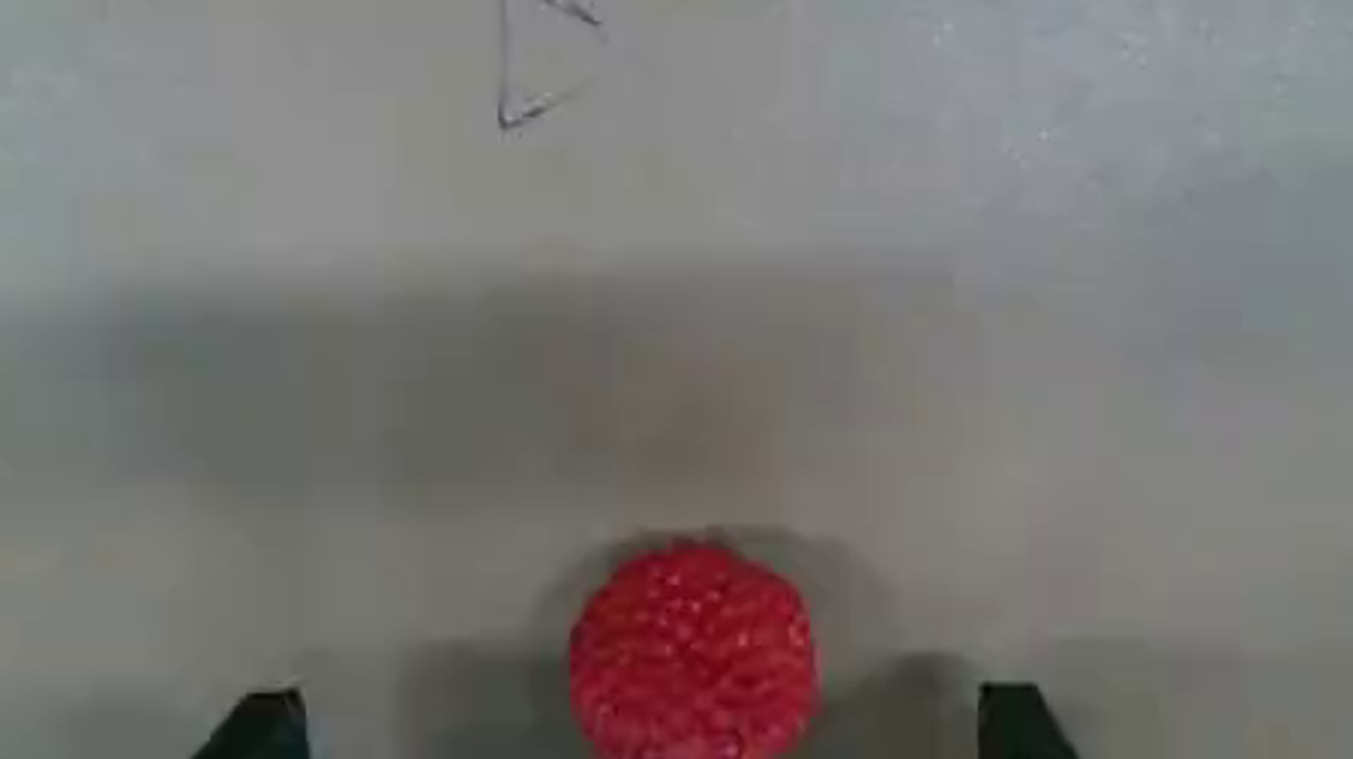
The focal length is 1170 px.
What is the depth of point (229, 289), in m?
0.16
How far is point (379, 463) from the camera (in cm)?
16.0
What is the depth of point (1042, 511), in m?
0.16
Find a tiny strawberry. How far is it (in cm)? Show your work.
Pixel: (694, 664)
Edge pixels: (568, 670), (820, 670)
Apparent size = 820 - 568 = 252 px
Real size: about 3.2 cm
Depth = focal length * real size / apparent size = 1170 * 3.2 / 252 = 14.9 cm
